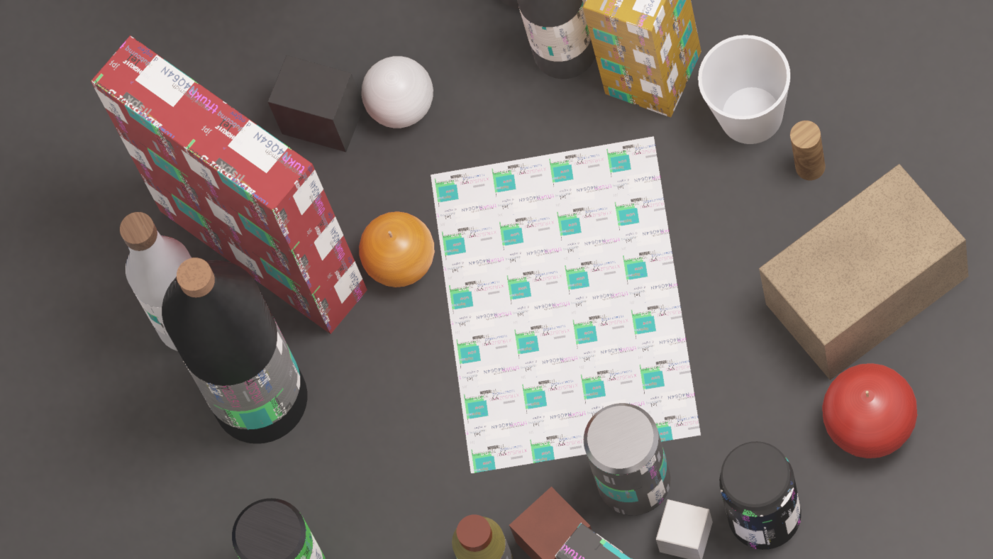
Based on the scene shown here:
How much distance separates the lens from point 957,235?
3.754 m

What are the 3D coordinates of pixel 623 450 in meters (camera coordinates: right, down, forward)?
(0.110, 0.148, 3.687)

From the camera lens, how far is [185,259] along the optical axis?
3.780 metres

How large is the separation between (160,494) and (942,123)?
2.600 feet

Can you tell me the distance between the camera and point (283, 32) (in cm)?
401.4

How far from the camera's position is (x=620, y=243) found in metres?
3.890

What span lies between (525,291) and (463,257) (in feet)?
0.223

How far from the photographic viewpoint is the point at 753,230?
387.8 centimetres

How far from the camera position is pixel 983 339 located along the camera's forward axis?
3.811 m

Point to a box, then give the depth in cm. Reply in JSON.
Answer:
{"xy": [644, 49], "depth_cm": 380.0}

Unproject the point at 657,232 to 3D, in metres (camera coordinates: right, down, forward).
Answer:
(0.147, -0.043, 3.890)

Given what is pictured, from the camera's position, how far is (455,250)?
390.9 centimetres

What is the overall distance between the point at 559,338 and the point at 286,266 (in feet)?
0.880

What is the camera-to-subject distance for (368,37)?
4.001 m

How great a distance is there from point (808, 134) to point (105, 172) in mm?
669
